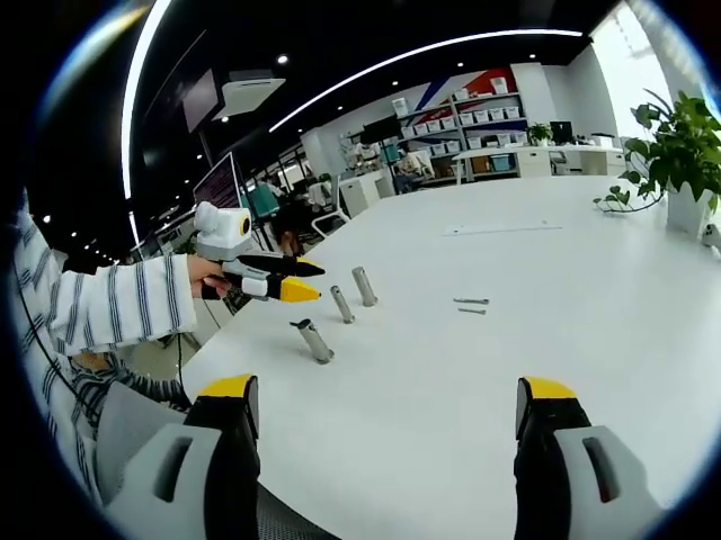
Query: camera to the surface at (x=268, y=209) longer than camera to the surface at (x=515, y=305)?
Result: Yes.
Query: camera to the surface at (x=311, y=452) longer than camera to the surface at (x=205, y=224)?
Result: No.
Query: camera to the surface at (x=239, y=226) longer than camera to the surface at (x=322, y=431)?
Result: Yes.
